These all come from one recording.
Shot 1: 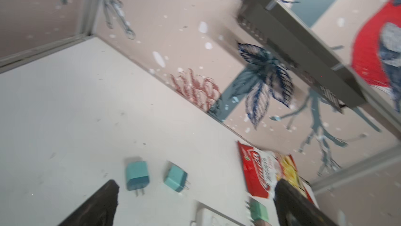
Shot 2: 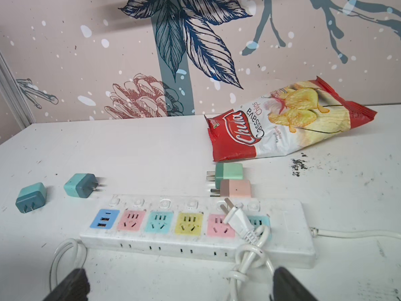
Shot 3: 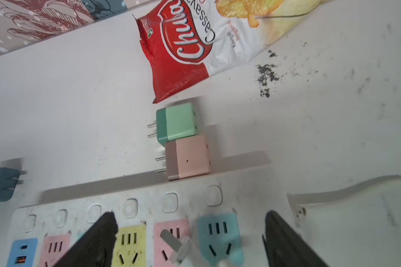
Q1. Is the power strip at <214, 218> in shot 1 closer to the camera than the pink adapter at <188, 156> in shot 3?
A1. Nope

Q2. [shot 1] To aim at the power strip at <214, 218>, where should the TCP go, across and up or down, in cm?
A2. right: 4.7, then down: 30.6

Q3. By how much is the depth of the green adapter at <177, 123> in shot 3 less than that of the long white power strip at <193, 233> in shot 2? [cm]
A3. 6.0

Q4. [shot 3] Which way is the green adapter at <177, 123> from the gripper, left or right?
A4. left

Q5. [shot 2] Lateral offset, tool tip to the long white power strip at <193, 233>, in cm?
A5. right: 2.0

